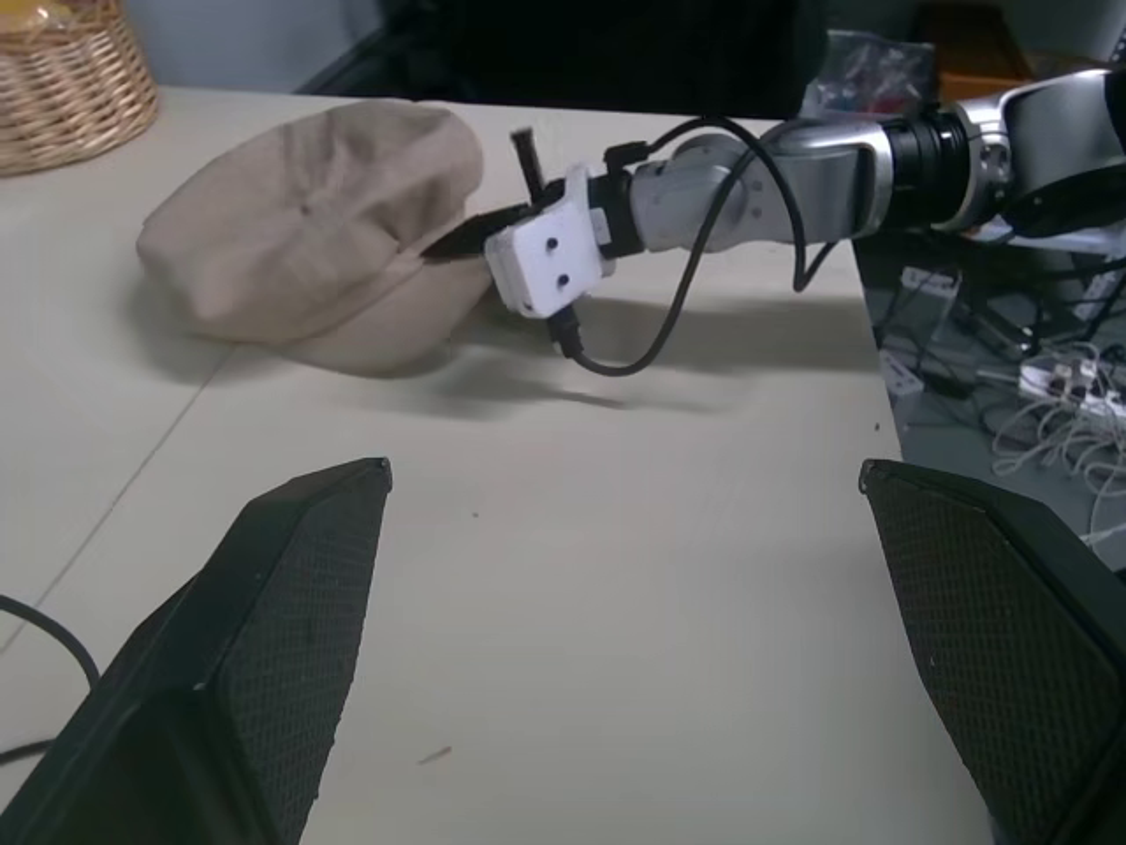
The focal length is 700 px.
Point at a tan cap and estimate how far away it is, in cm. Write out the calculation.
Pixel: (287, 247)
Edges: (178, 300), (463, 205)
Size in pixels = √((463 − 178)² + (300 − 205)²) = 300 px
True size ≈ 18.0 cm
Depth = focal length × true size ÷ size in pixels = 700 × 18.0 ÷ 300 = 42.0 cm
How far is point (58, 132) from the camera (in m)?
0.572
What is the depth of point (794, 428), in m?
0.371
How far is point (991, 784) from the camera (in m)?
0.073
